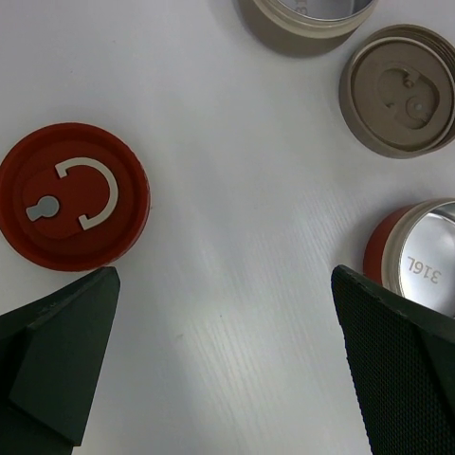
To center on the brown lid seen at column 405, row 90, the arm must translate right.
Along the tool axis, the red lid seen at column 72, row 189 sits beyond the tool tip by 4.8 in.
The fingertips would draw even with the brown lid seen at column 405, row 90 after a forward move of 9.0 in.
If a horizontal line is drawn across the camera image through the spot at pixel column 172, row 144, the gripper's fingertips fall below it.
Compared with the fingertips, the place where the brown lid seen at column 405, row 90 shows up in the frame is higher.
